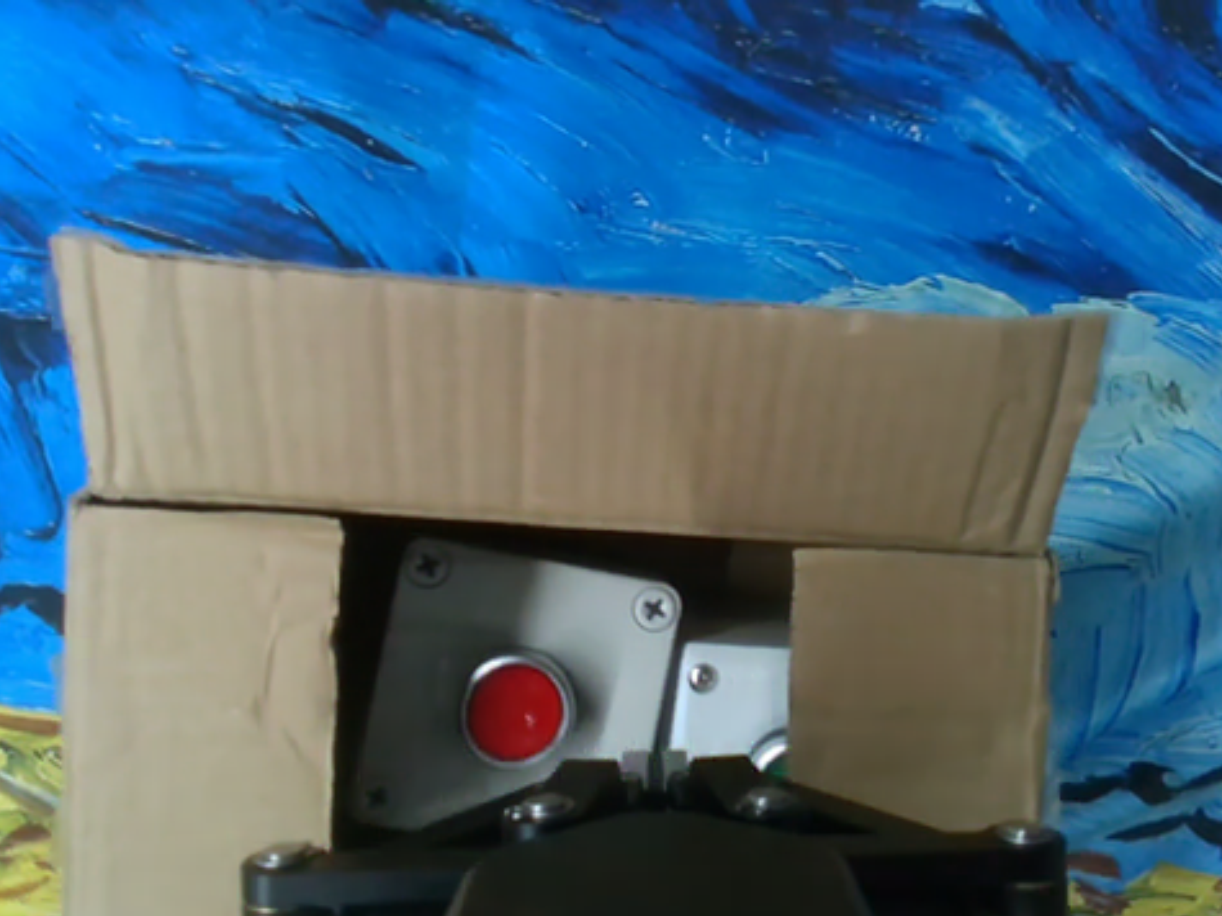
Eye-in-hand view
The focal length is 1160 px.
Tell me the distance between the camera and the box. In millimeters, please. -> 230
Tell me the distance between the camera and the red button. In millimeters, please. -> 288
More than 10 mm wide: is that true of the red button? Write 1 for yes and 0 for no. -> 1
